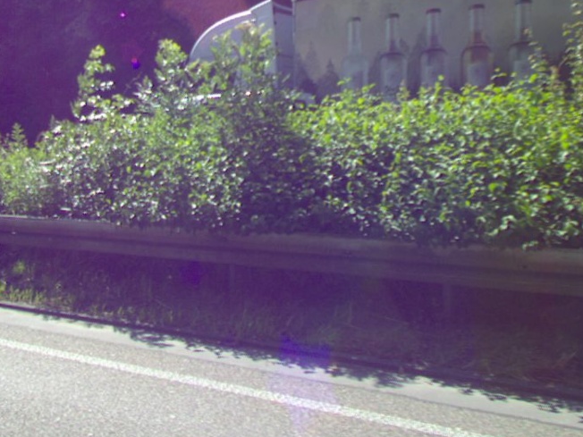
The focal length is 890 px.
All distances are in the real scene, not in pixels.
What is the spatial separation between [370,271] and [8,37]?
32.5 m

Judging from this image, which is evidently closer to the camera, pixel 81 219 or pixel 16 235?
pixel 81 219

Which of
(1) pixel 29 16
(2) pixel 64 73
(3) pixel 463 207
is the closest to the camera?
(3) pixel 463 207

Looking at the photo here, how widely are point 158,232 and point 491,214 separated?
308 centimetres

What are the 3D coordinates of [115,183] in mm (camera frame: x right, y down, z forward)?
(-1772, -336, 8858)

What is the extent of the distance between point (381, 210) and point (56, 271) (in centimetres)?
398

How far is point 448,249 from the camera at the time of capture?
6552 millimetres

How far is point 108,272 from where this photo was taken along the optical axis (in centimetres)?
900

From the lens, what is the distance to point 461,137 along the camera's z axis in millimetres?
7601

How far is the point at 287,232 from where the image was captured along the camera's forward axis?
7.26m

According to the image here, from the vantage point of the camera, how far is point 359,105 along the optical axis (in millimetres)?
8357

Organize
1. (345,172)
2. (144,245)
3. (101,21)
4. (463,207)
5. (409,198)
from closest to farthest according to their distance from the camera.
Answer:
(463,207) < (409,198) < (345,172) < (144,245) < (101,21)

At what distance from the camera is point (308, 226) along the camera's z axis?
7.23 metres

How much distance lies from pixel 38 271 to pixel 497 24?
8134mm

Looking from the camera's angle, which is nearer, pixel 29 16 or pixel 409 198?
pixel 409 198

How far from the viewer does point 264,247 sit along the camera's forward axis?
7.50 metres

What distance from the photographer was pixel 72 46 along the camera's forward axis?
30.2 metres

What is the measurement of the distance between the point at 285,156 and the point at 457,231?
5.87 feet

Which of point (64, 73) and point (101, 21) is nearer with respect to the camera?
point (101, 21)

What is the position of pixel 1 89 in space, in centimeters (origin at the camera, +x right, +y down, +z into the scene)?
(-1164, -500, 3436)

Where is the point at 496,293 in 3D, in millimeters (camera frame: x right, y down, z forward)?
(1623, 574, 7654)

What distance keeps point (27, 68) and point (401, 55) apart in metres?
23.1

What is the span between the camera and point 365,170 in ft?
23.9
